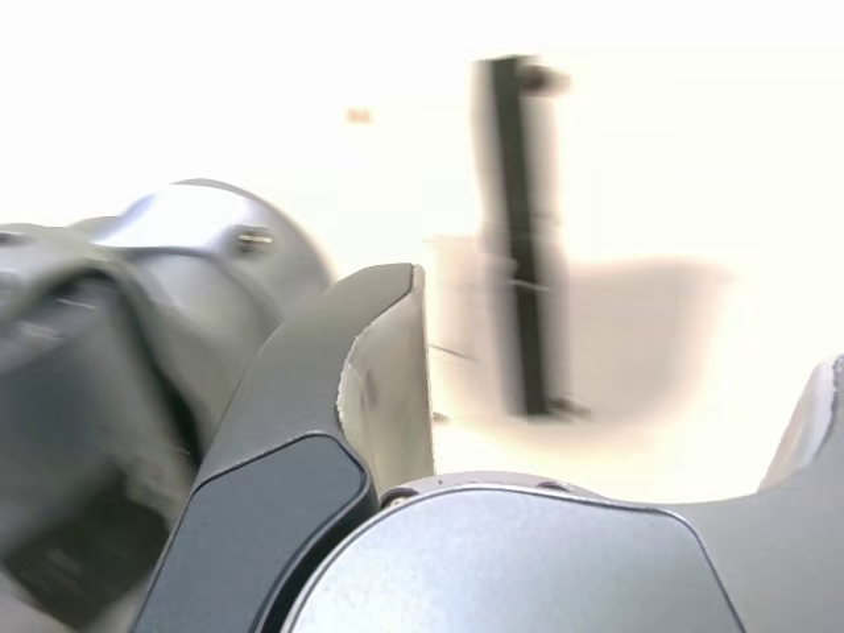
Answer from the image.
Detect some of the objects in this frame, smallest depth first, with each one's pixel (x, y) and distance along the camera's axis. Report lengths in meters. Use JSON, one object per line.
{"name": "black rectangular bar", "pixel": [507, 91], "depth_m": 0.165}
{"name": "small brown object", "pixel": [354, 115], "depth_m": 0.176}

